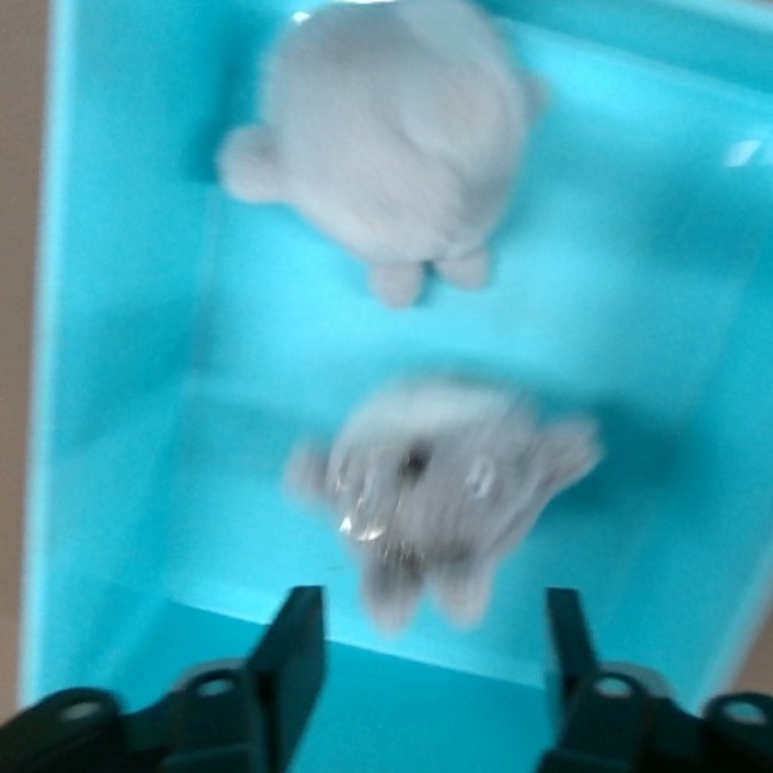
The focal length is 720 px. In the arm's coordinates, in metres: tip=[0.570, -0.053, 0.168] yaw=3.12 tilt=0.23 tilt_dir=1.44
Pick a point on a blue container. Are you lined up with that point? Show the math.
Blue container: pixel (753, 169)
Going straight down, the gripper lands at: (457, 442)
Offset right in the image ≈ 0.120 m
Offset up in the image ≈ 0.100 m
Image right, in the arm's axes = (cos(yaw), sin(yaw)) = (cos(3.12), sin(3.12)) = (-1.000, 0.022)
Image up, in the arm's axes = (-sin(yaw), cos(yaw)) = (-0.022, -1.000)
Move = offset right × image right + offset up × image up = 0.120 × (-1.000, 0.022) + 0.100 × (-0.022, -1.000) = (-0.122, -0.097) m
Target = tip + move = (0.570, -0.053) + (-0.122, -0.097) = (0.448, -0.150) m
Length of the move = √((-0.122)² + (-0.097)²) = 0.156 m
Lined up (within 0.02 m)? 0.156 ≥ 0.02, so no
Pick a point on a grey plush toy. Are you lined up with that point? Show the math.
Grey plush toy: pixel (440, 473)
Going straight down, the gripper lands at: (457, 442)
Offset right in the image ≈ -0.007 m
Offset up in the image ≈ -0.010 m
Image right, in the arm's axes = (cos(yaw), sin(yaw)) = (cos(3.12), sin(3.12)) = (-1.000, 0.022)
Image up, in the arm's axes = (-sin(yaw), cos(yaw)) = (-0.022, -1.000)
Move = offset right × image right + offset up × image up = -0.007 × (-1.000, 0.022) + (-0.010) × (-0.022, -1.000) = (0.007, 0.010) m
Target = tip + move = (0.570, -0.053) + (0.007, 0.010) = (0.577, -0.043) m
Length of the move = √(0.007² + 0.010²) = 0.012 m
Lined up (within 0.02 m)? 0.012 < 0.02, so yes
